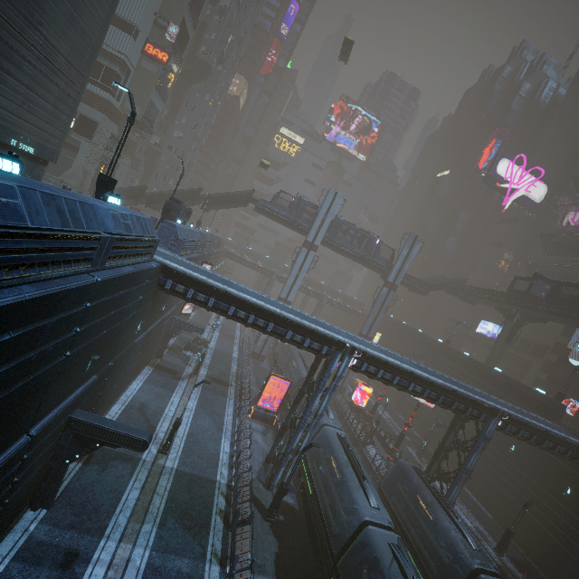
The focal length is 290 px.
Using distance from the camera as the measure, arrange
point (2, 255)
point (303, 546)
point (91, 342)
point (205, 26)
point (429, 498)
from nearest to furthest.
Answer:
point (2, 255), point (91, 342), point (303, 546), point (429, 498), point (205, 26)

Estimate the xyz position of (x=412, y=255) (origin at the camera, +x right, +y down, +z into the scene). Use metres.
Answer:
(18.71, -5.18, 44.19)

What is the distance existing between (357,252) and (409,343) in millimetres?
23181

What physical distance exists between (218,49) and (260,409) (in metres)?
62.9

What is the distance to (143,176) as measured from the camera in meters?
61.7

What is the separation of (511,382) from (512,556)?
17567mm

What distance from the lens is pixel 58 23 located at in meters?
16.8

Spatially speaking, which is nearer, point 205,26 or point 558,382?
point 558,382

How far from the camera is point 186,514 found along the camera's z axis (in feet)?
53.2

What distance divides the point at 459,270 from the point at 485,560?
65885 mm

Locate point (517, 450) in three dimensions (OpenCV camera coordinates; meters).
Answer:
(24.86, 17.64, 31.62)

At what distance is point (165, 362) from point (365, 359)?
21628mm

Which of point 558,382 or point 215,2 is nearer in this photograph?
point 558,382

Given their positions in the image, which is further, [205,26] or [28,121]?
[205,26]

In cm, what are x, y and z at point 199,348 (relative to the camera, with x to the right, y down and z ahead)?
(-1116, 735, 3591)

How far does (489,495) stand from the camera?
3225 cm

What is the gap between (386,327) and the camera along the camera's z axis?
64.5 meters

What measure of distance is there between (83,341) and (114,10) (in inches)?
940

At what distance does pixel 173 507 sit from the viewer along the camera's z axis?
53.2 feet

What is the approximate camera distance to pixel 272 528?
58.3ft

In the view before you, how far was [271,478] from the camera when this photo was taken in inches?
821

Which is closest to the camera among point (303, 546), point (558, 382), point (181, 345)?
point (303, 546)

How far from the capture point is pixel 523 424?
73.8 feet
